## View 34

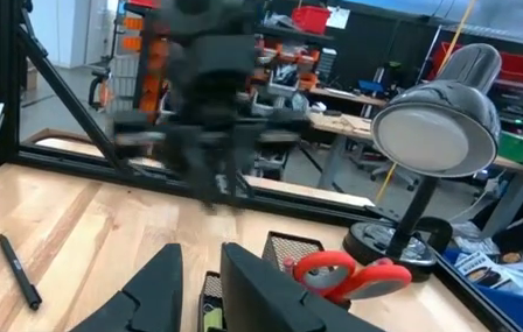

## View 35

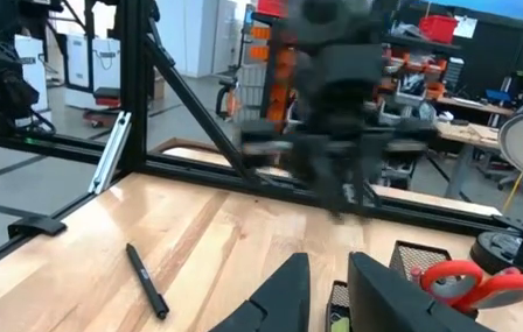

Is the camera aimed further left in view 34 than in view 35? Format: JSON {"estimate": "no"}
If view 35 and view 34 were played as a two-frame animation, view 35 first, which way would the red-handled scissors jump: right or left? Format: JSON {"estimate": "left"}
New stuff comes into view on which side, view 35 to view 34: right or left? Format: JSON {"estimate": "right"}
